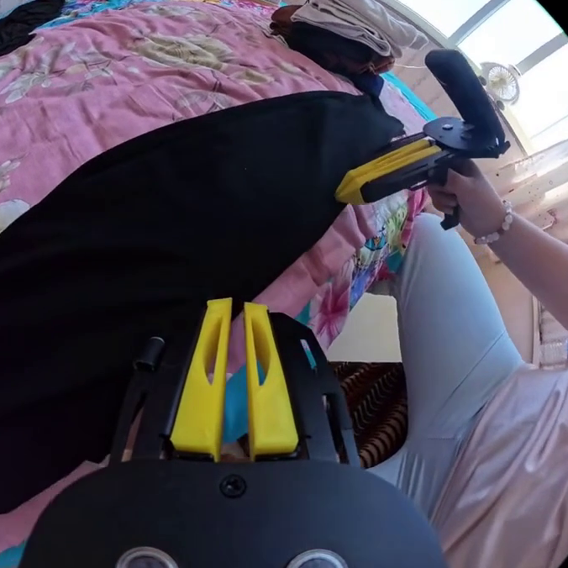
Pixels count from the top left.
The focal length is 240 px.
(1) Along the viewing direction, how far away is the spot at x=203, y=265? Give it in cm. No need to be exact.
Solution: Approximately 21cm.
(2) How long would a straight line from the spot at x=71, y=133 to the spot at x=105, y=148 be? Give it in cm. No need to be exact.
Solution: Approximately 6cm.
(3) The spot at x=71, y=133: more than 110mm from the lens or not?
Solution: Yes.
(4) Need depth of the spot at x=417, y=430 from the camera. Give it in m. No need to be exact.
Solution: Approximately 0.31m.
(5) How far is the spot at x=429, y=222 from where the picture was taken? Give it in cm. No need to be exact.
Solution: Approximately 52cm.
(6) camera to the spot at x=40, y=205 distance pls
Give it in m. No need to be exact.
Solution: Approximately 0.13m.
